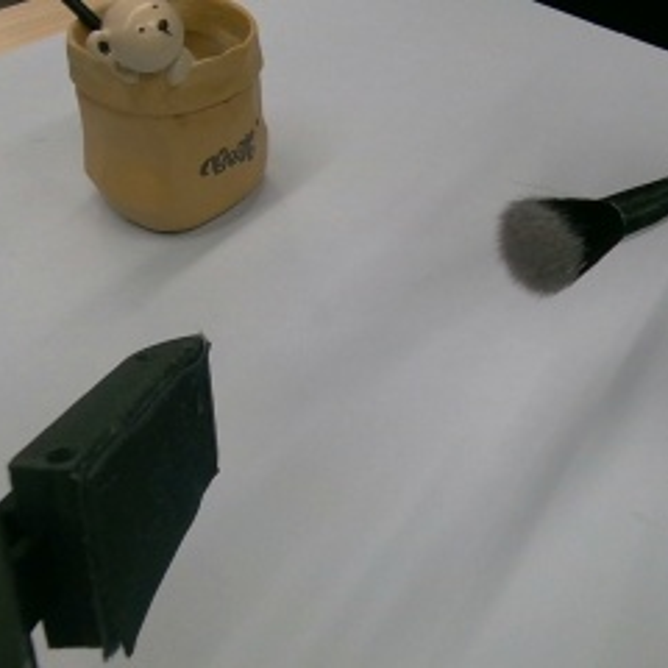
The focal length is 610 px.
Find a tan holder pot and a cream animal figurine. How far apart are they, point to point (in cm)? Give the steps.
Tan holder pot: at (176, 137), depth: about 24.6 cm
Cream animal figurine: at (137, 40), depth: about 20.9 cm
Gap across the image: about 2.2 cm
Depth gap = 24.6 - 20.9 = 3.7 cm
Straight-line distance = sqrt(gap across the image^2 + depth gap^2) = sqrt(2.2^2 + 3.7^2) = 4.3 cm
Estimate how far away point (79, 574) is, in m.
0.065
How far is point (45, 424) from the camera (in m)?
0.216
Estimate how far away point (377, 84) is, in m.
0.388
